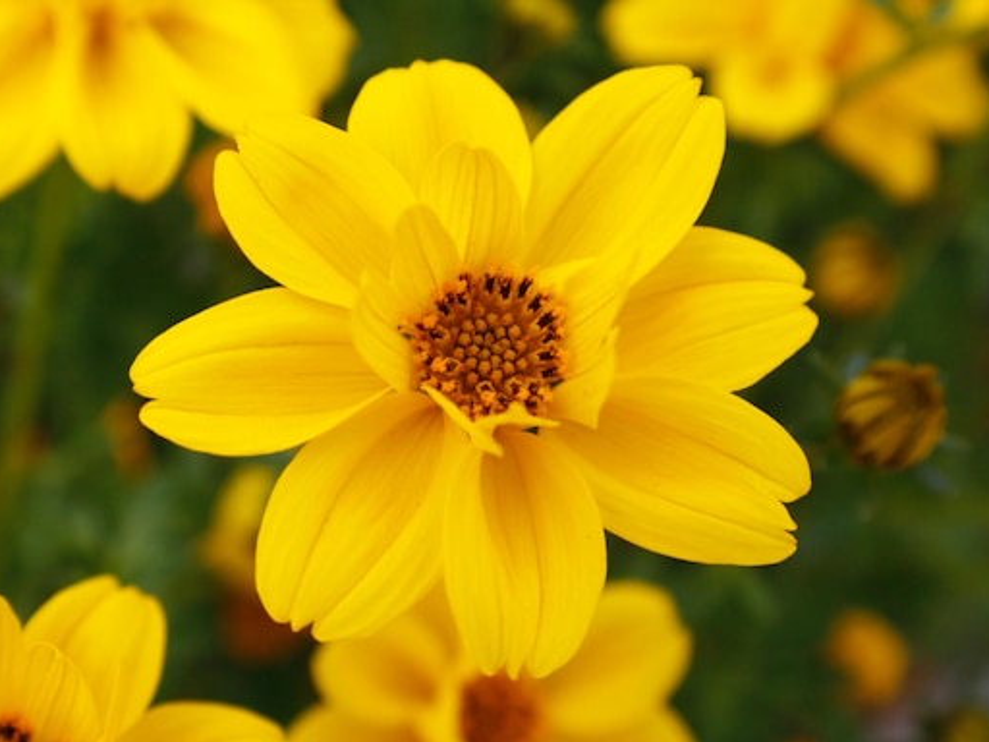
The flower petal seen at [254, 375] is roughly 9 millimeters across.
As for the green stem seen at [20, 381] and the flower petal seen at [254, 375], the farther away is the green stem.
